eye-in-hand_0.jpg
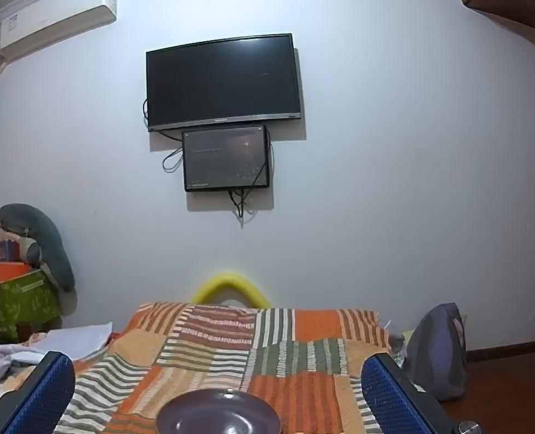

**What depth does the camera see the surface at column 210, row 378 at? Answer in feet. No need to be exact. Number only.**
2

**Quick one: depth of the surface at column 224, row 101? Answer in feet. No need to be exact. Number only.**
5

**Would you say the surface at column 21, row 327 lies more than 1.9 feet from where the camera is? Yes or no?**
yes

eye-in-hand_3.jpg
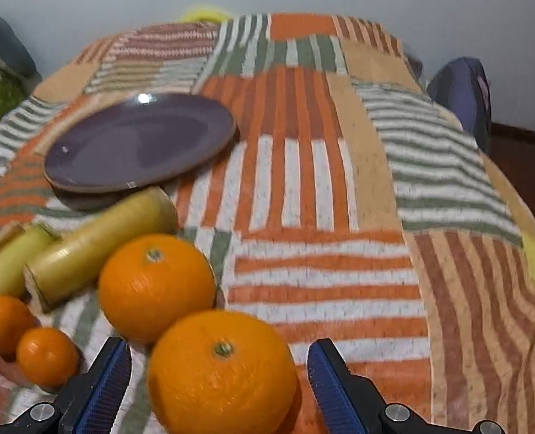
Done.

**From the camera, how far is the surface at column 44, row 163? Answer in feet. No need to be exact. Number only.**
1

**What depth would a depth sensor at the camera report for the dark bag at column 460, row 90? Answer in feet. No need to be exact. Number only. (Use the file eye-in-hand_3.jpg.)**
4

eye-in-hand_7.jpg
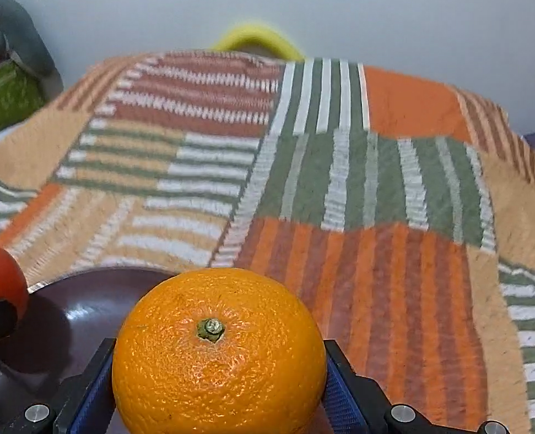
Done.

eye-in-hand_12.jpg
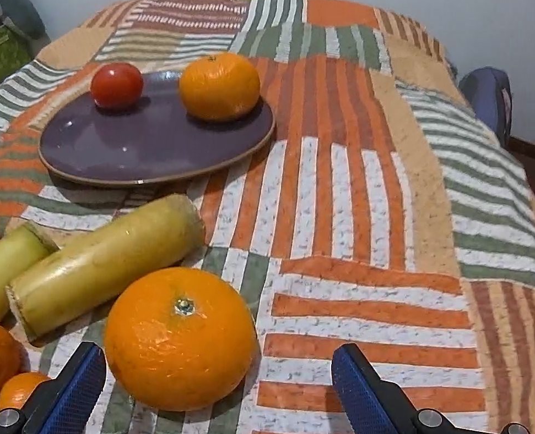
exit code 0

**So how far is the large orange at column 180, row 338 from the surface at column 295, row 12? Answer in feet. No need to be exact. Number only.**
2

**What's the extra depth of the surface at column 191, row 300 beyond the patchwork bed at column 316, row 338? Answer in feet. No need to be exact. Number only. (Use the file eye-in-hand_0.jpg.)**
3

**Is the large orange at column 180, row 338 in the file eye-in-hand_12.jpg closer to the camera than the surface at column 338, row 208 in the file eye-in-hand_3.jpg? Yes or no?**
yes

